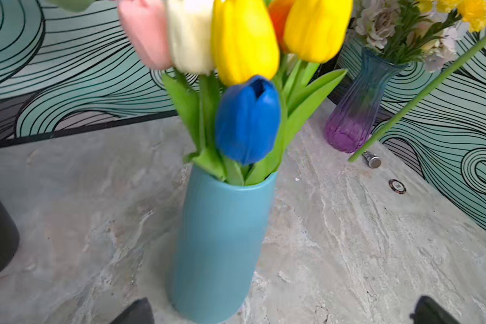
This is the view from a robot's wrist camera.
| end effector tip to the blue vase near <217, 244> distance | 16.7 centimetres. |
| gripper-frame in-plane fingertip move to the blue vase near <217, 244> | 5.8 centimetres left, 9.5 centimetres down. |
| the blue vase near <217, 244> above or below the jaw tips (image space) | Above. |
